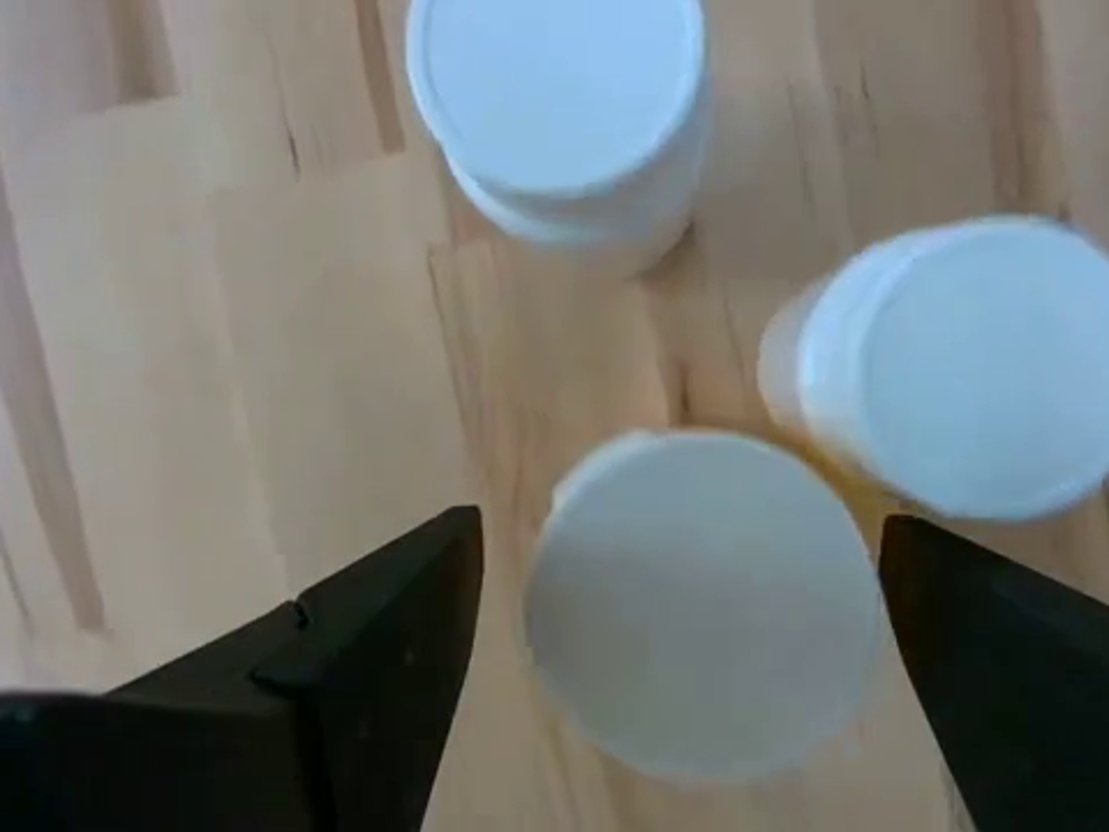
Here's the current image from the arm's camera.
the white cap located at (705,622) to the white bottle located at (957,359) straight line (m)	0.04
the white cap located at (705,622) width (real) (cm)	4
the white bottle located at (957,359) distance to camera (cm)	9
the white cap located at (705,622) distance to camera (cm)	9
